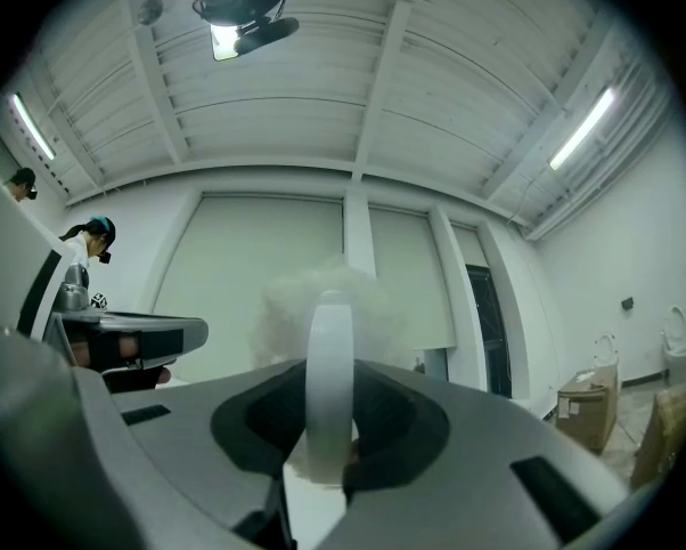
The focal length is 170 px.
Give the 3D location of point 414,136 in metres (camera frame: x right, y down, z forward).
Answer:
(0.732, -1.410, 1.413)

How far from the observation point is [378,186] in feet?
5.695

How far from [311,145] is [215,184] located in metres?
1.057

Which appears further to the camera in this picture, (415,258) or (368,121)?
(415,258)

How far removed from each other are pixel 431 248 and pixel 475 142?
4.371 feet

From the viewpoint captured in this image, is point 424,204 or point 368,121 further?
point 424,204

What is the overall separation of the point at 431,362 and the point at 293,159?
235.7cm

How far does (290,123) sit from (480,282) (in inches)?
107.65

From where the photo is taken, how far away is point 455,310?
1455 millimetres

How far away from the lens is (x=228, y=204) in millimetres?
1474

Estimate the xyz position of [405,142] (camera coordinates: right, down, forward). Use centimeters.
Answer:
(65.0, -137.6, 147.9)

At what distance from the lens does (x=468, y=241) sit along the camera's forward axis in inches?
80.70

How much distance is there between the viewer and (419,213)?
1959 mm

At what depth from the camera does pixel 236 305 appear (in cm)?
112.0

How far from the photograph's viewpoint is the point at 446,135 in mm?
1352

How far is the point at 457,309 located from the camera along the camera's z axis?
1.433 m

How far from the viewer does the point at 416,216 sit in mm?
1962

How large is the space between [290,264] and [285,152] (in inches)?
46.56

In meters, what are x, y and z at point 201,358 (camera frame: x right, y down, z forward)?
(-0.958, 0.570, 0.896)

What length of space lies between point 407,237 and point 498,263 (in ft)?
4.395

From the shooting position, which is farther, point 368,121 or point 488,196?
point 488,196
